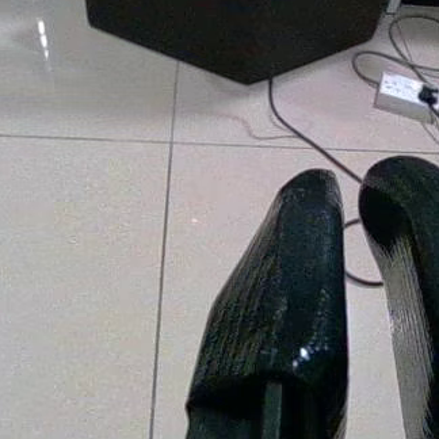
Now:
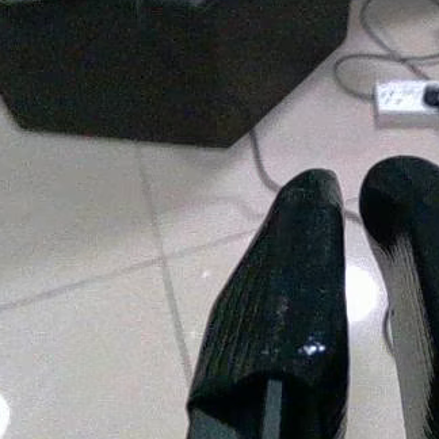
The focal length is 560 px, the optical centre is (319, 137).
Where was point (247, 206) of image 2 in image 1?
[251, 128]
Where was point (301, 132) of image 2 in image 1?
[311, 91]
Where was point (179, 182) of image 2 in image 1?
[202, 96]
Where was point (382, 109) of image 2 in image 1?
[382, 91]
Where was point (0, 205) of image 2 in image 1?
[58, 70]
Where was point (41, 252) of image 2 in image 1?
[78, 111]
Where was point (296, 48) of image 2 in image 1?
[327, 24]
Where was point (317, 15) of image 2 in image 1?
[351, 4]
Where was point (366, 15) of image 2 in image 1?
[393, 28]
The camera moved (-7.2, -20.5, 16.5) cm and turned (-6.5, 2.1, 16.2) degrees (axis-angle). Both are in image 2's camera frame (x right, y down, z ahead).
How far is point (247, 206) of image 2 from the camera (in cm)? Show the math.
Match in image 1: (251, 128)
Lens distortion: small
Without the rotation = (251, 128) rotated by (6.5, -2.1, -16.2) degrees = (221, 87)
Disparity in y = 87 - 206 = -119 px
Pixels from centre = 87 - 137 = -50 px
Depth = (focal length * move down - pixels from centre * move ahead) / disparity = (560 * (-20.5) - (-50) * 16.5) / (-119) = (-11480 - (-825)) / (-119) = -10655 / (-119) = 89.5 cm
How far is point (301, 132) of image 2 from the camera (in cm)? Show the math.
Match in image 1: (311, 91)
Lens distortion: small
Without the rotation = (311, 91) rotated by (6.5, -2.1, -16.2) degrees = (269, 34)
Disparity in y = 34 - 132 = -98 px
Pixels from centre = 34 - 137 = -103 px
Depth = (focal length * move down - pixels from centre * move ahead) / disparity = (560 * (-20.5) - (-103) * 16.5) / (-98) = (-11480 - (-1699.5)) / (-98) = -9780.5 / (-98) = 99.8 cm
